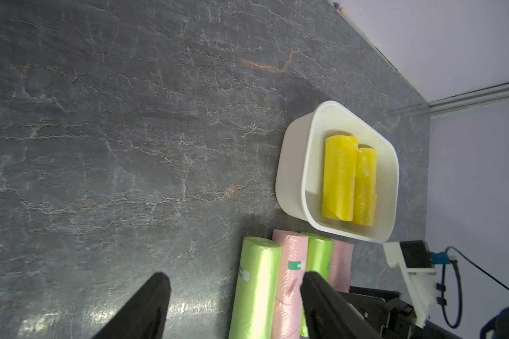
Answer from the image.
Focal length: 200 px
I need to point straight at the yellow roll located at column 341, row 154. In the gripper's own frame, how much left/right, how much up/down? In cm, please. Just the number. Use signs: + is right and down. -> 17.8, 3.3
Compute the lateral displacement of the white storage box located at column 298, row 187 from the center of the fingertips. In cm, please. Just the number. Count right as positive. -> 8.3
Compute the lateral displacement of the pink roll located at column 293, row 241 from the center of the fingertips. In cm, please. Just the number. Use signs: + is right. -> 8.0
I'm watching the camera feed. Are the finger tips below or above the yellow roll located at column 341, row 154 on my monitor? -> below
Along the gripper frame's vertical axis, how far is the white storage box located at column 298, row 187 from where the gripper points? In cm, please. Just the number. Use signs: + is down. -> 3.8
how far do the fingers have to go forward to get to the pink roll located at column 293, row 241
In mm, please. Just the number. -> 130
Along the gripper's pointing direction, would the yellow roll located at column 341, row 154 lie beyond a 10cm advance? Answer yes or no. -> yes
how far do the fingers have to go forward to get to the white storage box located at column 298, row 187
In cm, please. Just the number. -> 14.6
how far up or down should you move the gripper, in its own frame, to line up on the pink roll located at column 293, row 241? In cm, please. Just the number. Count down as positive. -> 10.5
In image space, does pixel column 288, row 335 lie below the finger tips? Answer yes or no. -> yes
